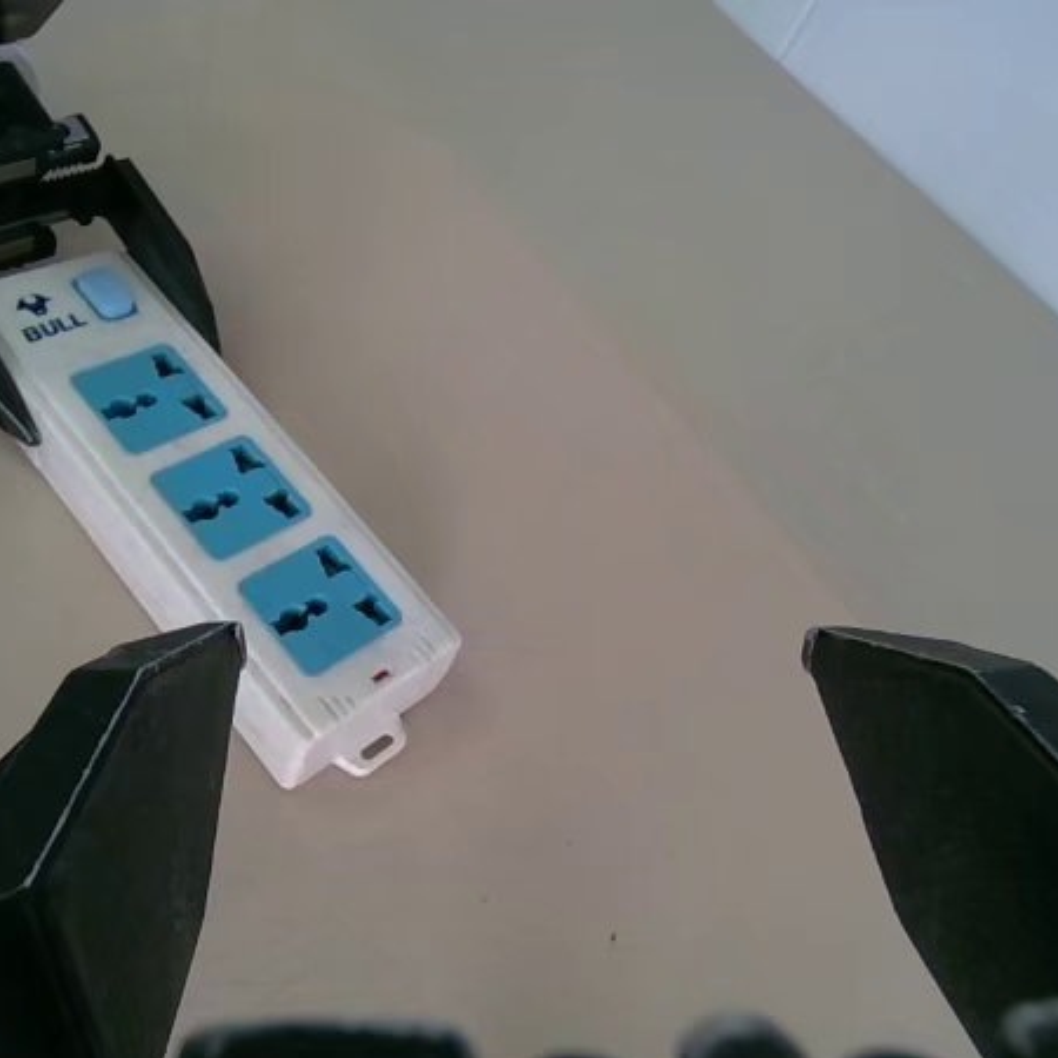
straight-line distance the blue switch at column 104, row 288 to the power strip at column 210, row 511 (m) = 0.082
the blue switch at column 104, row 288 distance from viewpoint (m) = 0.278
distance from camera to the power strip at column 210, row 511 (m) = 0.254
longest extent of the power strip at column 210, row 511 (m) = 0.179
the power strip at column 210, row 511 width (m) = 0.061
